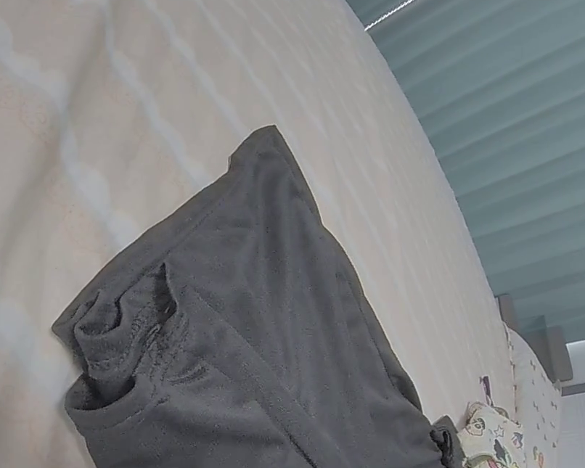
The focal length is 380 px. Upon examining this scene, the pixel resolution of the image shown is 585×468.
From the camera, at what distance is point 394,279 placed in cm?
47.3

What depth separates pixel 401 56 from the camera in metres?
1.488

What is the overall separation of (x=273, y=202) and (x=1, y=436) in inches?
8.99

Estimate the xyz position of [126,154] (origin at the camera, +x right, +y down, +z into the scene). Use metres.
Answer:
(-0.089, -0.047, 0.196)

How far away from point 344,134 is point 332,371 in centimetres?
33.3

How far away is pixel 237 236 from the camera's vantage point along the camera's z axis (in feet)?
0.770

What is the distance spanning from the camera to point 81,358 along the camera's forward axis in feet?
0.413

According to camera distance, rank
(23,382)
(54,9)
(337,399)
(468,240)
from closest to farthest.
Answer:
(23,382) → (54,9) → (337,399) → (468,240)

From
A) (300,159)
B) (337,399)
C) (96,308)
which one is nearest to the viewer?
(96,308)

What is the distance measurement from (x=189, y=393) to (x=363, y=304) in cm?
23.3

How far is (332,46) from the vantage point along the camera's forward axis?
67.7cm

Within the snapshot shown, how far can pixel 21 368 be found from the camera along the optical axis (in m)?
0.107

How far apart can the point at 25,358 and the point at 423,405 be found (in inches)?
17.80

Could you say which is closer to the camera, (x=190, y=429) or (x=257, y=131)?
(x=190, y=429)

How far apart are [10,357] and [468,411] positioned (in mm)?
718

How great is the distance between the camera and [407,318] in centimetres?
47.2

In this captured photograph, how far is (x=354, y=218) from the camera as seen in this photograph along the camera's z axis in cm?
42.7

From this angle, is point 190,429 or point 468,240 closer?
point 190,429

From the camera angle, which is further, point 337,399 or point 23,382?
point 337,399

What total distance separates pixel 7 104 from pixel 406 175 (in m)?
0.690

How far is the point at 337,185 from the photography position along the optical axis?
423 millimetres

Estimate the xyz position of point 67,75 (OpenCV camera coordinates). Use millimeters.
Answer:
(-115, -92, 178)

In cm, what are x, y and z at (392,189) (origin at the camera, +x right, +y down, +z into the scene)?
(15.5, -7.1, 60.7)
